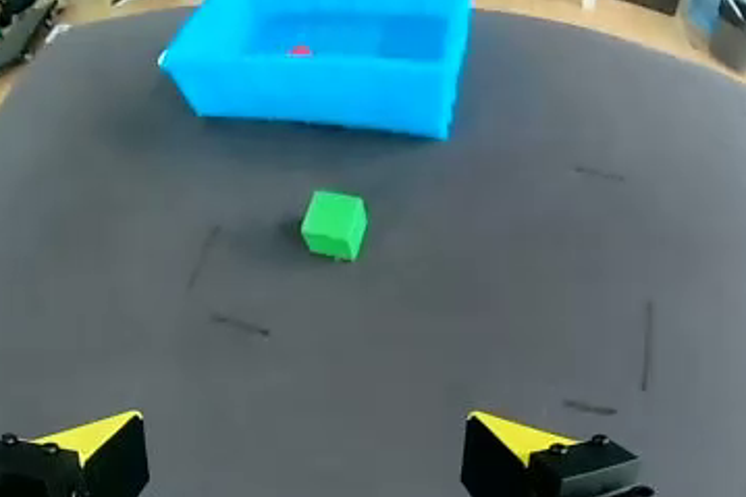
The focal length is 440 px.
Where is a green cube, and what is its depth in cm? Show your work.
Location: (337, 221)
Edge pixels: (326, 256), (342, 191)
Span in the image = sqrt((342 - 326)^2 + (256 - 191)^2) = 67 px
Physical span ≈ 4.1 cm
Distance from the camera = focal length * physical span / span in the image = 440 * 4.1 / 67 = 26.9 cm
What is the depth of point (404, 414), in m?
0.234
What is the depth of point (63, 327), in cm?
30.8
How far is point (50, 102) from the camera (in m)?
0.451
